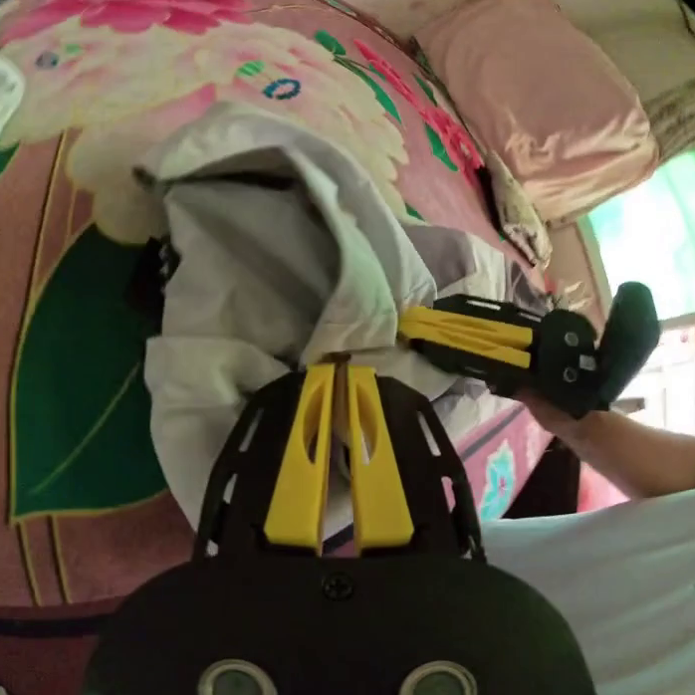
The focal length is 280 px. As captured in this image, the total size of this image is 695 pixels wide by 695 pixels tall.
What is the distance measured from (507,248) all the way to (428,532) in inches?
38.98

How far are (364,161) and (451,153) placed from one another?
0.55 m

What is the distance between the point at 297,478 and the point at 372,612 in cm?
4.1

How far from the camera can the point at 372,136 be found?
1.422 feet

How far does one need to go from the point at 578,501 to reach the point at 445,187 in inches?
45.66

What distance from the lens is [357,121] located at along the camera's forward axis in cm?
41.9

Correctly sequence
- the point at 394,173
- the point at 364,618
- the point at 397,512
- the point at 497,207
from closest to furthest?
the point at 364,618
the point at 397,512
the point at 394,173
the point at 497,207

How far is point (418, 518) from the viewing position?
0.203 feet

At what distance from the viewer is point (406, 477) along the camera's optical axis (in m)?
0.07

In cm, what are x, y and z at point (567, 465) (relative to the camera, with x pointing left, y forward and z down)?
(-84.5, 81.3, 43.1)

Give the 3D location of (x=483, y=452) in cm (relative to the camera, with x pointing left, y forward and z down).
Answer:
(-23.5, 42.8, 17.7)

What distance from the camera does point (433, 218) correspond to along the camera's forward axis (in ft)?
1.60

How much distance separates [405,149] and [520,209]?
491 millimetres

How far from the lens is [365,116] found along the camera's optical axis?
44.4cm

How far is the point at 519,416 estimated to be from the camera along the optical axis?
581 mm

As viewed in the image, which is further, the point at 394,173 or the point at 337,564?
the point at 394,173

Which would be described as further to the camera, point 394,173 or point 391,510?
point 394,173

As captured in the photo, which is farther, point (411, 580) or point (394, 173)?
point (394, 173)

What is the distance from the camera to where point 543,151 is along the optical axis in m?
0.90

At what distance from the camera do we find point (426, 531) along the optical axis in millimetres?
58

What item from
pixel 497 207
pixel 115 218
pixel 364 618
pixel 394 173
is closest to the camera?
pixel 364 618

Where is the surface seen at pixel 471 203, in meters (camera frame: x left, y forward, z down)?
(-0.349, 0.697, -0.411)

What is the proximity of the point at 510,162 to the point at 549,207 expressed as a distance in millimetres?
377
